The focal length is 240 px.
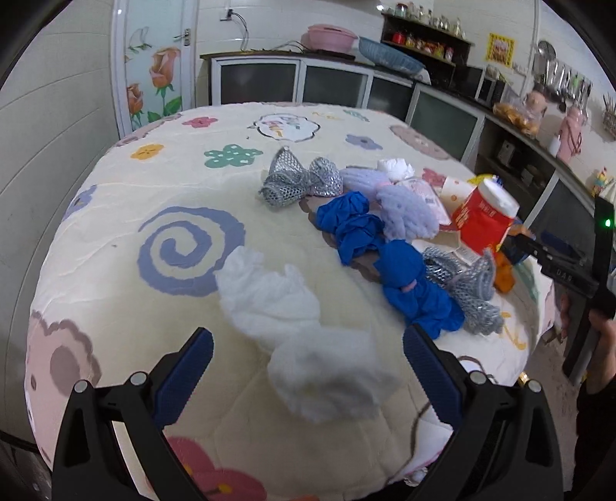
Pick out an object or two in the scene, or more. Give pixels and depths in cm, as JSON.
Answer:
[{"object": "quilted cream tablecloth", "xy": [116, 308], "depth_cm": 13.9}]

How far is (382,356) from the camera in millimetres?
152

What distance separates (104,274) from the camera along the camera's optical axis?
0.504ft

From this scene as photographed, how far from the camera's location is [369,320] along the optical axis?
0.560ft

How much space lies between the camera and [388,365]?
148mm

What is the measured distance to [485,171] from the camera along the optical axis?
1.235 metres

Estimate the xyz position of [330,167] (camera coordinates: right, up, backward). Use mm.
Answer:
(26, 109, -257)

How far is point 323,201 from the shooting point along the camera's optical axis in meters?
0.268

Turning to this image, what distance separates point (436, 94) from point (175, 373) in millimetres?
1797

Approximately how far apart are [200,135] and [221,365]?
1.372 feet

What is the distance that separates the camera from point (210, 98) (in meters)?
0.986

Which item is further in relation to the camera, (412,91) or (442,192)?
(412,91)

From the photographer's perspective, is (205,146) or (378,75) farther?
(378,75)

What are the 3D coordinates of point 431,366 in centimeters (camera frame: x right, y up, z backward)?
(4.8, -4.0, -7.7)

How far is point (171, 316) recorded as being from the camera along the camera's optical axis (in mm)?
148

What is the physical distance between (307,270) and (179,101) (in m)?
1.982

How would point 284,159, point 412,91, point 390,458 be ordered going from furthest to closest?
point 412,91 > point 284,159 > point 390,458

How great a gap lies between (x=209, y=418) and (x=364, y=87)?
66.86 inches
